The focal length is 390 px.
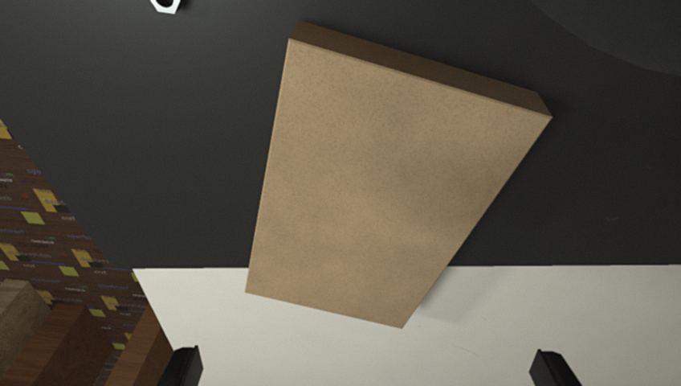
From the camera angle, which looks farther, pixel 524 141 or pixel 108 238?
pixel 108 238

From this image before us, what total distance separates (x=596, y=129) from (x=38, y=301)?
2.229 meters

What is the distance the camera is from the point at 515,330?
0.324m

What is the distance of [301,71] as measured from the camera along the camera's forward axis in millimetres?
168

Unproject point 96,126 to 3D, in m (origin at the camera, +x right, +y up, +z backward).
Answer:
(-0.141, 0.038, -0.228)

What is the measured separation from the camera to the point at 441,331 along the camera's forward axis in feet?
1.103

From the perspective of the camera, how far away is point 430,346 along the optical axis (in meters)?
0.354

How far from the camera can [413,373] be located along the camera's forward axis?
1.274 feet

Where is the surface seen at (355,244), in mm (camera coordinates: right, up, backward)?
(9, -30, -235)

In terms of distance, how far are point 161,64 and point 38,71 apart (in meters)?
0.070

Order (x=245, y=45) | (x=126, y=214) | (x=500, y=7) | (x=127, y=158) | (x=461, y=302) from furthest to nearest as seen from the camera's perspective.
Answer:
(x=461, y=302) → (x=126, y=214) → (x=127, y=158) → (x=245, y=45) → (x=500, y=7)

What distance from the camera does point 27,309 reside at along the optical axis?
5.649ft

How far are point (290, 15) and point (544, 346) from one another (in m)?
0.328

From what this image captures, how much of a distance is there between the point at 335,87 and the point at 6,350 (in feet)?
6.965

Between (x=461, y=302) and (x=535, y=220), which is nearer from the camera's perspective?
(x=535, y=220)

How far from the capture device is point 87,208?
0.275 meters

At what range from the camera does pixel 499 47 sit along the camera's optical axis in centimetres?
17.9
